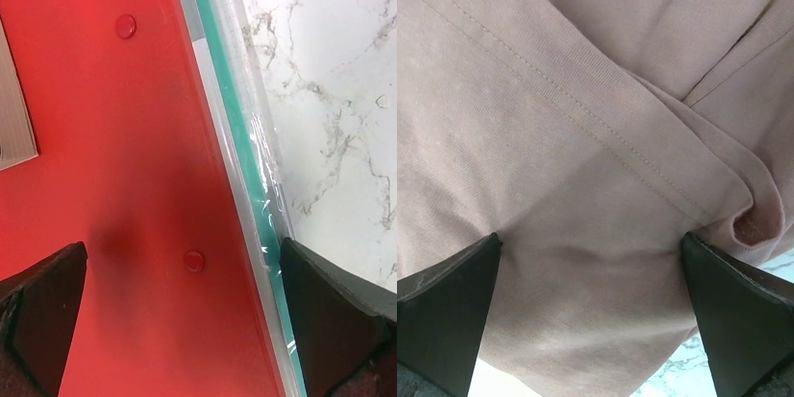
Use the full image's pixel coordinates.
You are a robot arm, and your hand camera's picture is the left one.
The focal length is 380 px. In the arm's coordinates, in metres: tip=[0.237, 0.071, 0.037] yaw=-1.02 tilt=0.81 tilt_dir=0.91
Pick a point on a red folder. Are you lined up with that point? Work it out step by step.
Red folder: pixel (143, 164)
Where the gripper would land if lowered vertically: (182, 250)
Error right in the image ≈ -0.017 m
Error up in the image ≈ 0.034 m
Image right, in the arm's axes = (cos(yaw), sin(yaw)) = (cos(-1.02), sin(-1.02)) = (0.523, -0.852)
Image up, in the arm's axes = (-sin(yaw), cos(yaw)) = (0.852, 0.523)
Move = error right × image right + error up × image up = -0.017 × (0.523, -0.852) + 0.034 × (0.852, 0.523) = (0.020, 0.032) m
Target = tip + move = (0.237, 0.071) + (0.020, 0.032) = (0.257, 0.103) m
Distance to move = √(0.020² + 0.032²) = 0.038 m
Lined up (within 0.02 m)? 0.038 ≥ 0.02, so no
